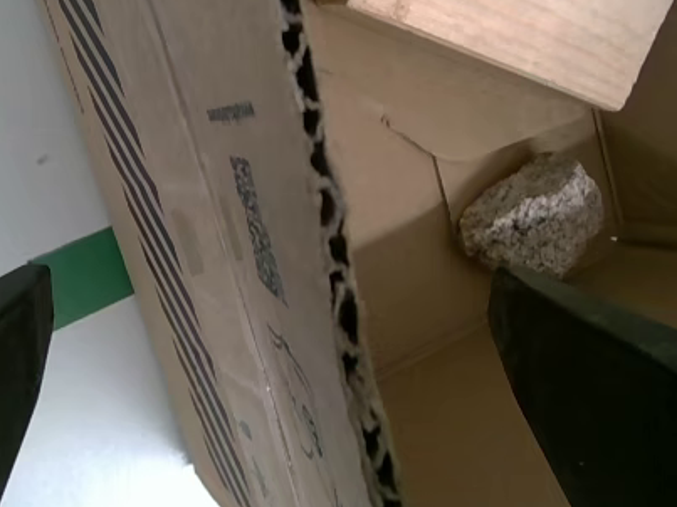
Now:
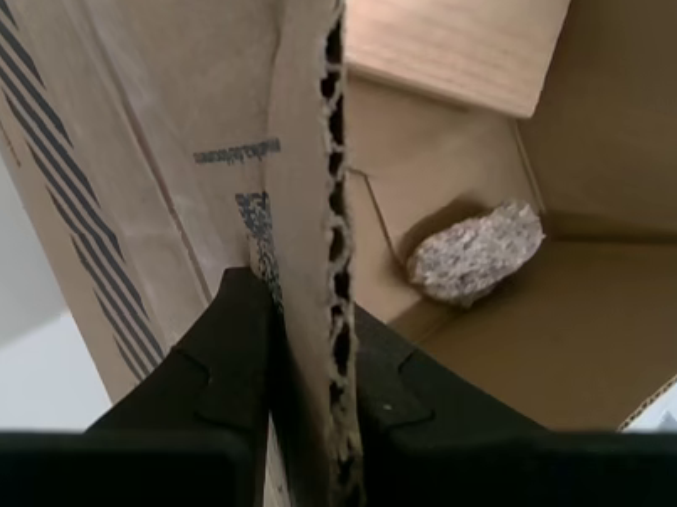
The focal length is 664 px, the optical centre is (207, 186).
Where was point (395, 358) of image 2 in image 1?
on the gripper
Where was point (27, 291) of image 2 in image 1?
hidden
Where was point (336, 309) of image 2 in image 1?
on the gripper
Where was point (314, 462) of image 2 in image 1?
on the gripper
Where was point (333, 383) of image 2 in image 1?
on the gripper
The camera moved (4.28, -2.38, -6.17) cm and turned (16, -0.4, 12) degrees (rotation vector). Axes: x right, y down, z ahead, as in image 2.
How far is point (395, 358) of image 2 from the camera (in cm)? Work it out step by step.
In image 1: it moves with the camera, so can't triangulate
Estimated depth: about 7.2 cm
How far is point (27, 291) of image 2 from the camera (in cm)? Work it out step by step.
In image 1: hidden, so can't triangulate
Estimated depth: about 29.1 cm
